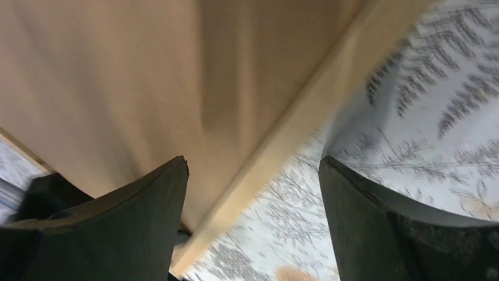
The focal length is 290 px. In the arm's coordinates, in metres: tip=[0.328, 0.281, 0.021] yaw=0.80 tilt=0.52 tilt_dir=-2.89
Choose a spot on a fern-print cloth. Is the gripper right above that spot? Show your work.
Fern-print cloth: pixel (429, 135)
Spot straight below the gripper: (263, 146)
Offset right in the picture: about 0.075 m
Offset up in the picture: about 0.028 m
Picture right, in the arm's axes = (cos(yaw), sin(yaw)) = (cos(0.80), sin(0.80)) = (0.697, 0.717)
Picture up, in the arm's axes = (-sin(yaw), cos(yaw)) = (-0.717, 0.697)
Move = offset right * picture right + offset up * picture up = 0.075 * (0.697, 0.717) + 0.028 * (-0.717, 0.697) = (0.032, 0.073) m
Goal = tip + move = (0.328, 0.281) + (0.032, 0.073) = (0.360, 0.354) m
Length of the move = sqrt(0.032^2 + 0.073^2) = 0.080 m
Lined up (within 0.02 m)? 0.080 >= 0.02, so no
